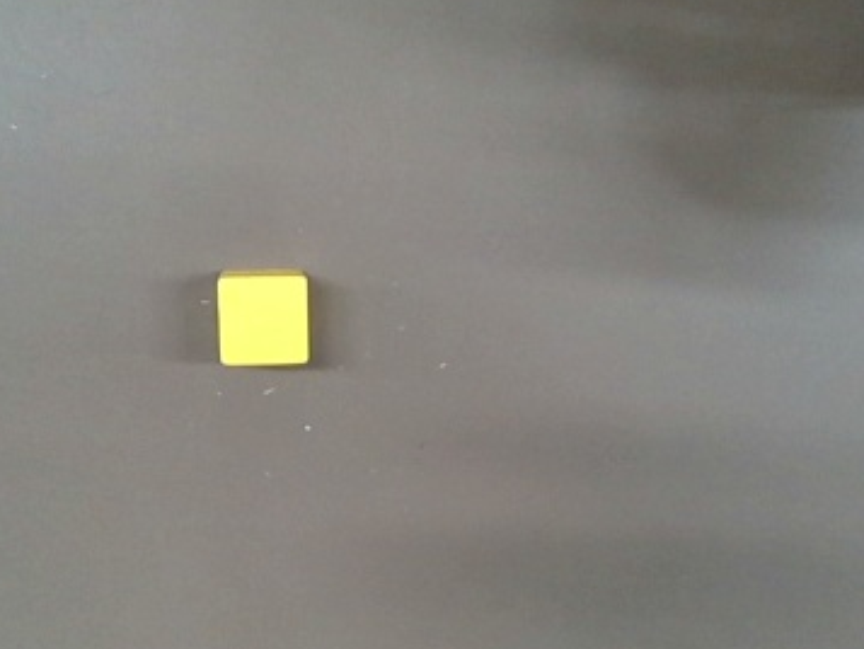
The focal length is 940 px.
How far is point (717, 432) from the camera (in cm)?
59.9
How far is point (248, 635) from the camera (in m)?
0.609
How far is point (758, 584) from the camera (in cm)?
62.1
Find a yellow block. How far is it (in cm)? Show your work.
Location: (265, 306)
Edges: (263, 272), (263, 364)
Size in pixels = 364 - 272 = 92 px
Actual size: about 5.2 cm
Distance from the camera = focal length * actual size / size in pixels = 940 * 5.2 / 92 = 53.1 cm
